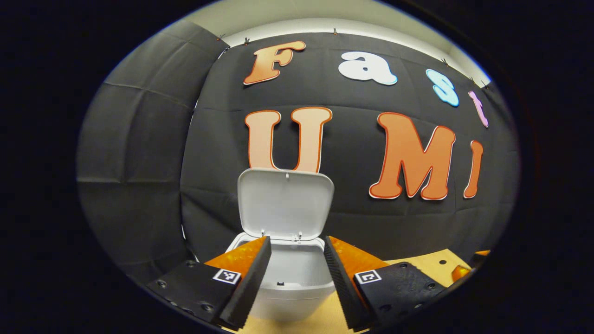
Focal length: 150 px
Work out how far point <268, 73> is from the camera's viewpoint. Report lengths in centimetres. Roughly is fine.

I'd estimate 55 cm.

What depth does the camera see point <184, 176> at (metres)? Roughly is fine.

0.55 m or so.

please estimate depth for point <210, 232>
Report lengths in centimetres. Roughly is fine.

It's about 58 cm away.

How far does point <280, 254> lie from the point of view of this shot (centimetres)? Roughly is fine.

38 cm, roughly.

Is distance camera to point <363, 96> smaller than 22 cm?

no

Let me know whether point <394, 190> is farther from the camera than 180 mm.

yes

